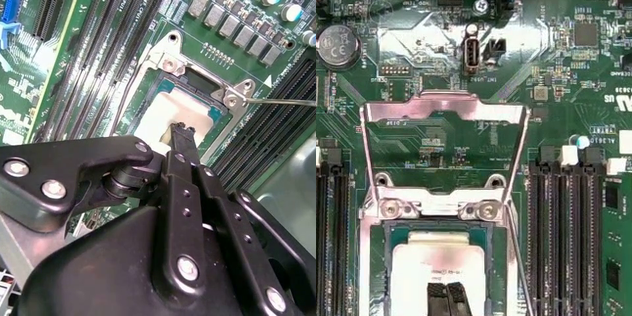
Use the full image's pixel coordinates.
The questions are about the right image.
Find the distance between point (335, 96) and the camera. [centimetres] 18.3 centimetres
Find the distance between point (542, 267) and the camera. [centimetres] 19.2 centimetres
Find the distance between point (505, 250) and the camera. [centimetres] 18.9 centimetres
